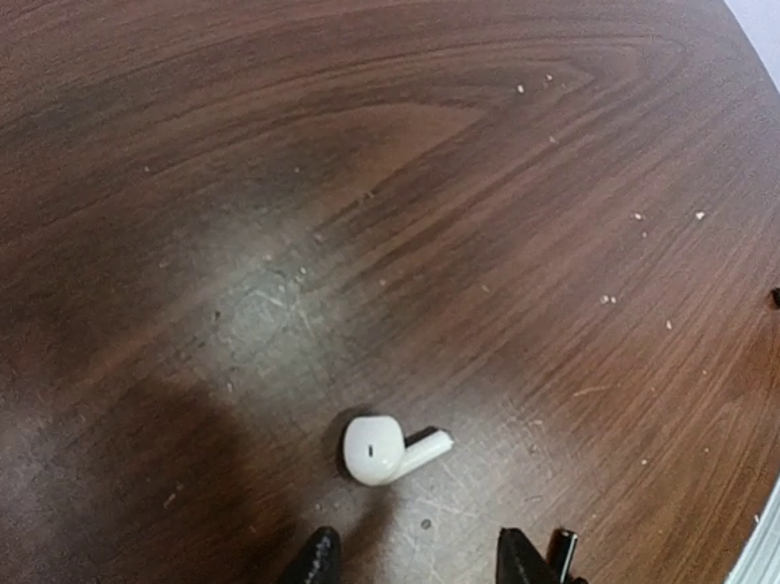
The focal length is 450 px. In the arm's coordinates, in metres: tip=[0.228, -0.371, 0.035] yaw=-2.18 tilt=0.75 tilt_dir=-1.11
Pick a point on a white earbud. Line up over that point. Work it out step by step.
White earbud: pixel (377, 456)
Where the gripper would land: (381, 525)
Gap right in the picture ≈ -0.006 m
Gap up in the picture ≈ 0.020 m
Picture right, in the arm's axes = (cos(yaw), sin(yaw)) = (cos(-2.18), sin(-2.18)) = (-0.572, -0.820)
Picture up, in the arm's axes = (-sin(yaw), cos(yaw)) = (0.820, -0.572)
Move = gap right × picture right + gap up × picture up = -0.006 × (-0.572, -0.820) + 0.020 × (0.820, -0.572) = (0.020, -0.007) m
New position = tip + move = (0.228, -0.371) + (0.020, -0.007) = (0.248, -0.378) m
Length of the move = √(0.020² + (-0.007)²) = 0.021 m
Lined up already (within 0.02 m)? 0.021 ≥ 0.02, so no
